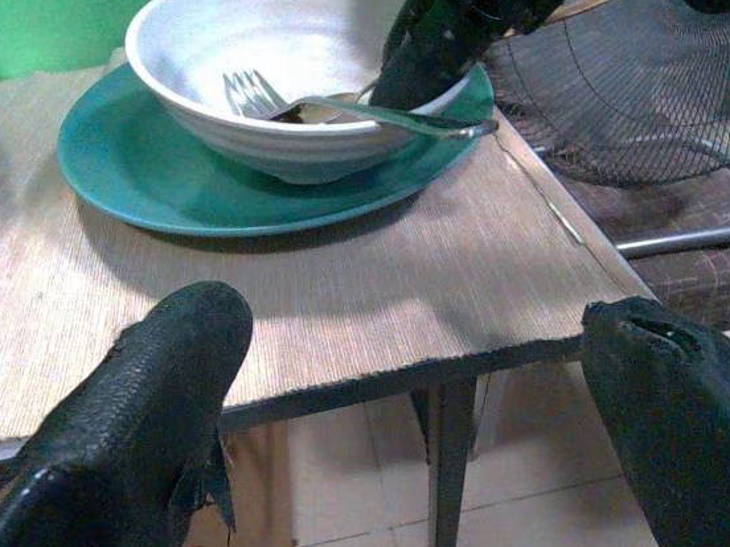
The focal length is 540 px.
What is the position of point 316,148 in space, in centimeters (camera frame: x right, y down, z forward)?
(-1.7, -4.5, 19.4)

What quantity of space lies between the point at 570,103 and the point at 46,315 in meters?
0.49

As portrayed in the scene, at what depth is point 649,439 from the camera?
7.5cm

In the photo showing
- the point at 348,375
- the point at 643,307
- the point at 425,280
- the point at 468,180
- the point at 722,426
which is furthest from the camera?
the point at 468,180

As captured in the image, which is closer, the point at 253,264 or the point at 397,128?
the point at 397,128

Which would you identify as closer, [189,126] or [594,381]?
[594,381]

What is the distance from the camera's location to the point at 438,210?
243 millimetres

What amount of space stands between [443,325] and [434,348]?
0.035ft

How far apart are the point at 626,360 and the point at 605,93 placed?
50.9cm

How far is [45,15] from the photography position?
35.2cm

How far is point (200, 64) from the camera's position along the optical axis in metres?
0.27

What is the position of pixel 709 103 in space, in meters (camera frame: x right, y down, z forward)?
(0.341, -0.168, 0.522)

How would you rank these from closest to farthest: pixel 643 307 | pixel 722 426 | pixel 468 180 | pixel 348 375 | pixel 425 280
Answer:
pixel 722 426
pixel 643 307
pixel 348 375
pixel 425 280
pixel 468 180

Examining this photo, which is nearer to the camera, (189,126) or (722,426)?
(722,426)

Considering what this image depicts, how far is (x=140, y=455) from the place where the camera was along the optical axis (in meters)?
0.06

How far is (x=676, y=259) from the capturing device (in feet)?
1.91

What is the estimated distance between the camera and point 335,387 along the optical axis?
0.608ft

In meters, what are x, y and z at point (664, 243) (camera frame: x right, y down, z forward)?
(0.329, -0.032, 0.583)

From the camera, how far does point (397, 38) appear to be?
0.699ft

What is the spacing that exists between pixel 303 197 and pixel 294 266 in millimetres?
44

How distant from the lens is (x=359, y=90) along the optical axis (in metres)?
0.27

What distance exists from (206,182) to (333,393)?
5.09 inches

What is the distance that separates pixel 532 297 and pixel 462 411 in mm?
123
